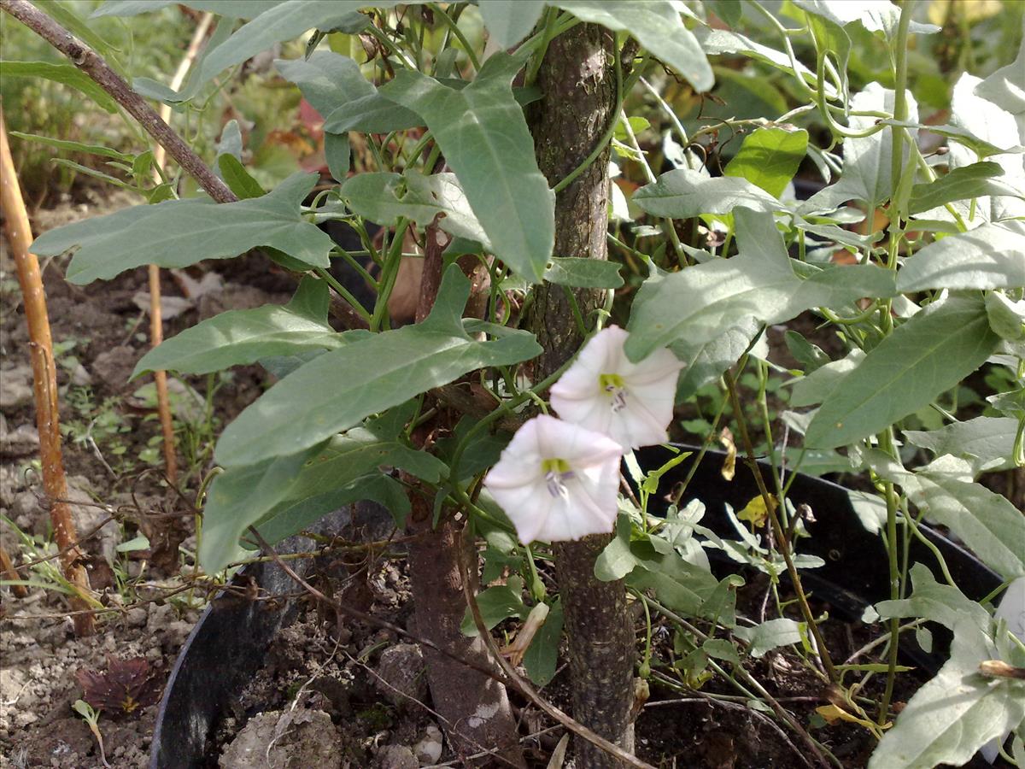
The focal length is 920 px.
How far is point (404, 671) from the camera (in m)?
0.31
